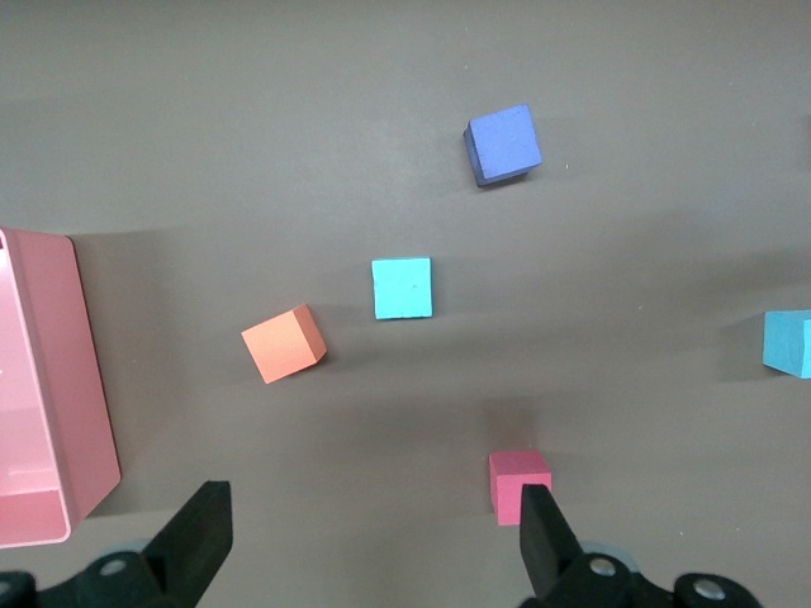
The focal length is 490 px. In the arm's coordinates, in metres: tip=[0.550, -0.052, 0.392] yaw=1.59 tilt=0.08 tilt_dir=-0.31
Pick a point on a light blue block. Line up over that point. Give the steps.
Light blue block: pixel (401, 279)
Spot straight below the gripper: (408, 316)
Offset right in the picture ≈ -0.007 m
Offset up in the picture ≈ 0.038 m
Picture right, in the arm's axes = (cos(yaw), sin(yaw)) = (cos(1.59), sin(1.59)) = (-0.019, 1.000)
Picture up, in the arm's axes = (-sin(yaw), cos(yaw)) = (-1.000, -0.019)
Move = offset right × picture right + offset up × picture up = -0.007 × (-0.019, 1.000) + 0.038 × (-1.000, -0.019) = (-0.038, -0.008) m
Goal = tip + move = (0.550, -0.052) + (-0.038, -0.008) = (0.512, -0.060) m
Length of the move = √((-0.038)² + (-0.008)²) = 0.039 m
Lined up before moving (within 0.02 m)? 0.039 ≥ 0.02, so no
